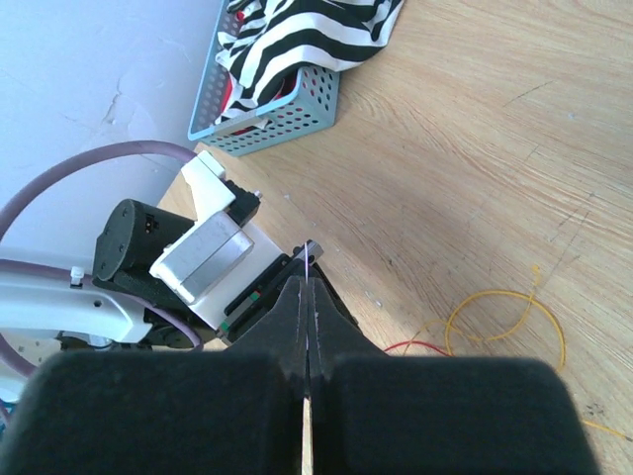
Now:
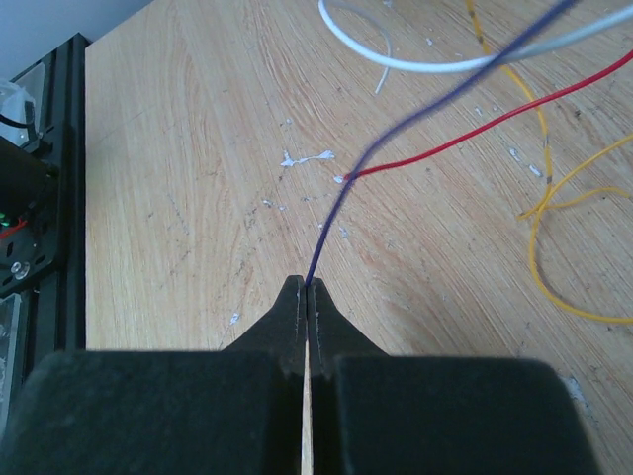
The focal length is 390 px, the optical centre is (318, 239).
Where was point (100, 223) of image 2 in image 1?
hidden
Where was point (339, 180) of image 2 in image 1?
hidden
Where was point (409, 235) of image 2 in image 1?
hidden
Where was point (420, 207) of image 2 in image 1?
hidden
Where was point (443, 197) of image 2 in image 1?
hidden
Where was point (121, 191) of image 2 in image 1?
hidden
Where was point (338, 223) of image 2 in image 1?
hidden
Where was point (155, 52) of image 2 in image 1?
hidden
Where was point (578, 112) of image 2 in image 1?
[390, 260]
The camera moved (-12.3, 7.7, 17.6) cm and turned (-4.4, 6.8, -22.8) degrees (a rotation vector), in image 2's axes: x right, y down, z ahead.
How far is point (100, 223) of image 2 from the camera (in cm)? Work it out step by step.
Match in image 1: hidden, so can't triangulate
Depth ≈ 32.7 cm
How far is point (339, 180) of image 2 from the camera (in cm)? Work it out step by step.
Match in image 1: hidden, so can't triangulate
Depth ≈ 25.0 cm
